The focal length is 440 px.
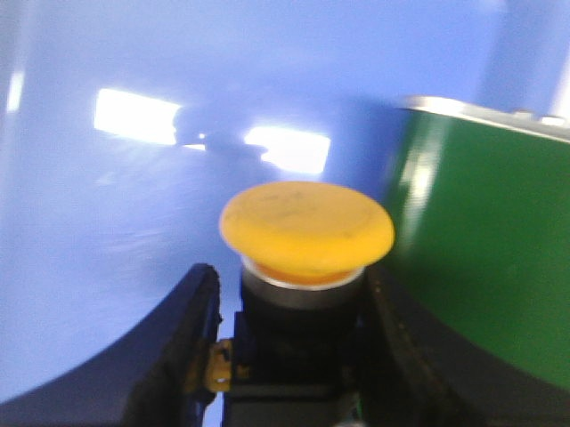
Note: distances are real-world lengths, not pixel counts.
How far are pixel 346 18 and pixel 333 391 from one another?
0.171 metres

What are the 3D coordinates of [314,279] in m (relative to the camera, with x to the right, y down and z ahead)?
(0.006, 0.019, 0.097)

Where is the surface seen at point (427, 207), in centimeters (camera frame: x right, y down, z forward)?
(5.3, 0.5, 16.4)

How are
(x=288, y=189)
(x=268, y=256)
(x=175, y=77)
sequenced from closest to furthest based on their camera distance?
(x=268, y=256) → (x=288, y=189) → (x=175, y=77)

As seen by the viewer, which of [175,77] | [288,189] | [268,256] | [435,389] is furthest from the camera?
[175,77]

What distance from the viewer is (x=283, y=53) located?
0.209m

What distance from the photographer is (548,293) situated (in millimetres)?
178

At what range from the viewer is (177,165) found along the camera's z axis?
0.690ft

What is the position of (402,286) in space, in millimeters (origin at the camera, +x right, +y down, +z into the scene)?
(28, 22, 105)

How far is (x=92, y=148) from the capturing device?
0.203 m

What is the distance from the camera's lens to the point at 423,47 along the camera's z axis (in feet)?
0.708

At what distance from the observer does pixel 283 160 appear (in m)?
0.217

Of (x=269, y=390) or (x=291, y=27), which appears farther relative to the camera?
(x=291, y=27)

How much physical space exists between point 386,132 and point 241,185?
7.7 cm

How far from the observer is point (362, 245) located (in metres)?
0.098

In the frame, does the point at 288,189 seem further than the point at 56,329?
No

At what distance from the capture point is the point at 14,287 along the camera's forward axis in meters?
0.207

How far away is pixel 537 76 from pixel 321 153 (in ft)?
0.358

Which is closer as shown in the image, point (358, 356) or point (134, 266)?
point (358, 356)

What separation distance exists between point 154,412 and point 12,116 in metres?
0.174

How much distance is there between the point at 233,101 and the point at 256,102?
0.035 ft

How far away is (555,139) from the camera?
166 millimetres
